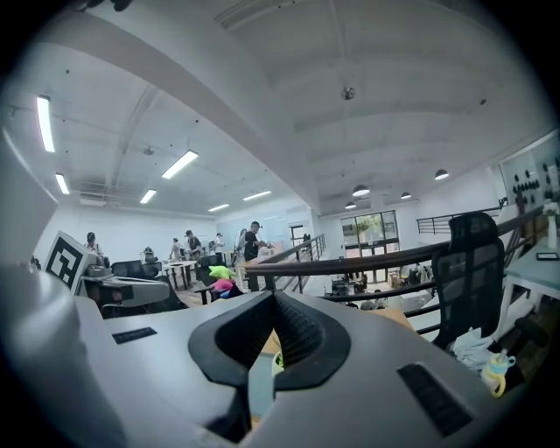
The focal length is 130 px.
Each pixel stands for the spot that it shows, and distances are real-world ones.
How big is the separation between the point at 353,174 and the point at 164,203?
7.686 m

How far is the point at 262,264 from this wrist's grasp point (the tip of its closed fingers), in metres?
0.841

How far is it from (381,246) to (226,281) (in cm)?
738.7

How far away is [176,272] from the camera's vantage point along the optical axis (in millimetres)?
3697

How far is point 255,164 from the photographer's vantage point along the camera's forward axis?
412.1cm

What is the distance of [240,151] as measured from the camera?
336.5 centimetres

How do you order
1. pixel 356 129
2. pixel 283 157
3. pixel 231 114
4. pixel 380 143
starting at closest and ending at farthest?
pixel 231 114
pixel 283 157
pixel 356 129
pixel 380 143

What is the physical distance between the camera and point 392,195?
5.371m

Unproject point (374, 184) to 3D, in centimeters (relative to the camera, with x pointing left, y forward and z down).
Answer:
(-442.8, 515.8, -188.1)

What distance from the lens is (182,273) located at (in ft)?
10.782

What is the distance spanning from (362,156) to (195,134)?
4.796 metres

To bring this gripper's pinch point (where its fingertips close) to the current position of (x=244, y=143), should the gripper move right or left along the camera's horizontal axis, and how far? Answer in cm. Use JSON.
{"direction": "left", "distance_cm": 32.6}

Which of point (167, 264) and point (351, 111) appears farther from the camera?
point (167, 264)

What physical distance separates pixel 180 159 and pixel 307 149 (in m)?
3.160

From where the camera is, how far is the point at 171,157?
2.805 metres

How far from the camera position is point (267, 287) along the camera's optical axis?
881 mm

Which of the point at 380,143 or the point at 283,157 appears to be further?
the point at 380,143

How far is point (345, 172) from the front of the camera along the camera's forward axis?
14.929 feet

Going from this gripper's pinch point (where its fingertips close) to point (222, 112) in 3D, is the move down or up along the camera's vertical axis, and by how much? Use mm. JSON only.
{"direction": "up", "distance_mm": 914}

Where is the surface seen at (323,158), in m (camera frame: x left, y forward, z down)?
(-1.459, 3.845, -2.117)

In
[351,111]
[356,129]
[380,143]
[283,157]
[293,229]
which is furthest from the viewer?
[293,229]

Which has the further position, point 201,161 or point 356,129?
point 201,161

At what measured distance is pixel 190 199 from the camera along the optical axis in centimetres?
532.5

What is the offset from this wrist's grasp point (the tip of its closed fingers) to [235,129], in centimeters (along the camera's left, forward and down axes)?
(36.2, 89.3, -89.8)

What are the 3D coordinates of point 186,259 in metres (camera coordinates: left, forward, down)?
(2.962, 3.773, 1.122)

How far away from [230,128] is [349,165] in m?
4.524

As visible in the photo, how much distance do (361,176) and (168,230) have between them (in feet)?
26.730
